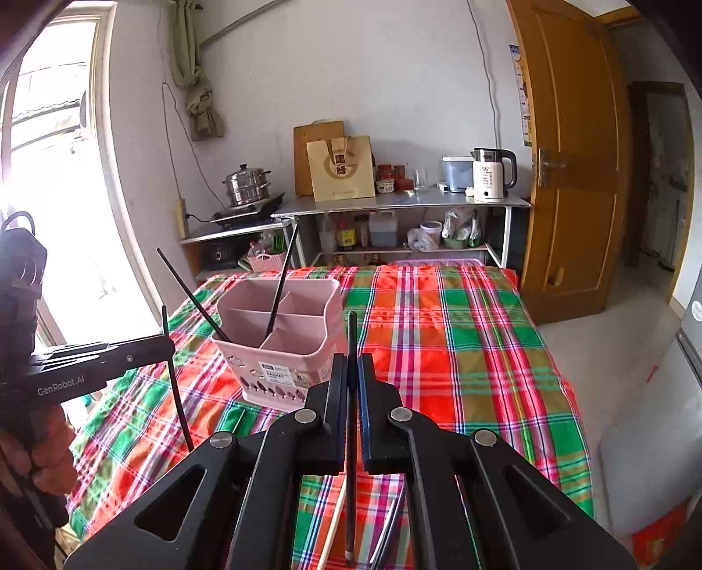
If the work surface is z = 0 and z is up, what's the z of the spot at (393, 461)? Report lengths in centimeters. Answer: About 20.9cm
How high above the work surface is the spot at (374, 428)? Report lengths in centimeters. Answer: About 20.9cm
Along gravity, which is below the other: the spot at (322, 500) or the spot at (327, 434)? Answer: The spot at (322, 500)
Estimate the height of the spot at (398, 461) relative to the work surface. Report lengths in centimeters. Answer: About 20.8cm
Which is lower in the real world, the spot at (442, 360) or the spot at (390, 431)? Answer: The spot at (442, 360)
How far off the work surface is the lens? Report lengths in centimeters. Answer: About 28.0cm
